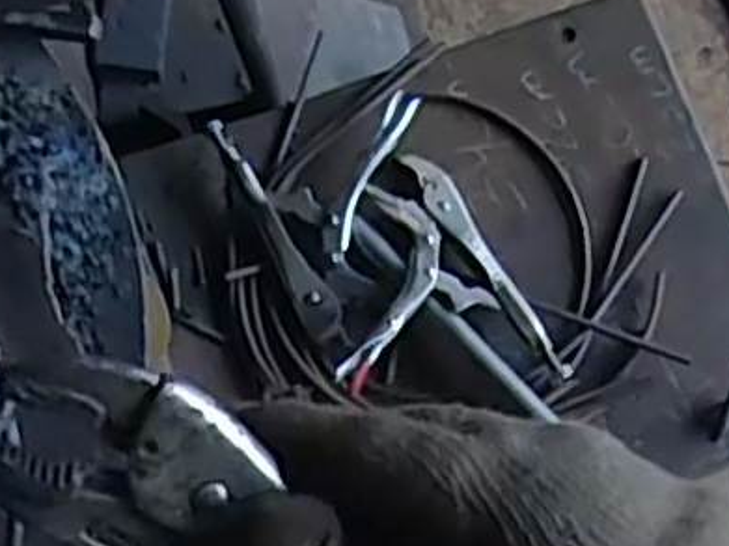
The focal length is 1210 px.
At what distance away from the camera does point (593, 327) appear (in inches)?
29.50

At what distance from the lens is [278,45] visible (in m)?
1.194

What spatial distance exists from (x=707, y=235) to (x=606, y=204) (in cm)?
6.8

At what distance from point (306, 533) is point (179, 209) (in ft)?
1.888

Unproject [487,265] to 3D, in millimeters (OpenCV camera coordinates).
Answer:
(77, -5, 751)

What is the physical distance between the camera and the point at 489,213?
2.602 ft

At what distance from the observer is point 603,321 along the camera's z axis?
0.750 m

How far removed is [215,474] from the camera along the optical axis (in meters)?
0.272

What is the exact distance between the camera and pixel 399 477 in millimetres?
263

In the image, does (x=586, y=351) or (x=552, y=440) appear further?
(x=586, y=351)

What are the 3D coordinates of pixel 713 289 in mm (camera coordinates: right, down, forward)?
(221, 11, 751)

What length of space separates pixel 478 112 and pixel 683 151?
13.9cm

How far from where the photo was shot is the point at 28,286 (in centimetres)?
46.5

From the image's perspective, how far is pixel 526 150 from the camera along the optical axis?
2.617ft

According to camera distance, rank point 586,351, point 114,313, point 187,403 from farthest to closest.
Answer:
point 586,351, point 114,313, point 187,403

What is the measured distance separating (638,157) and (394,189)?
0.529 ft

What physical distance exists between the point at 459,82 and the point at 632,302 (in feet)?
0.631

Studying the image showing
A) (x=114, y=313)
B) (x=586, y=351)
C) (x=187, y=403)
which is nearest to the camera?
(x=187, y=403)

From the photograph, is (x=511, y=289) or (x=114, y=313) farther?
(x=511, y=289)

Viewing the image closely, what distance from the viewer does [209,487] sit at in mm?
273

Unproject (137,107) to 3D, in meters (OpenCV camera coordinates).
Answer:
(-0.206, -0.151, 1.116)

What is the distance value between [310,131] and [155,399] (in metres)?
0.569

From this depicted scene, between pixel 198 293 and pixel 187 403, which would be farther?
pixel 198 293
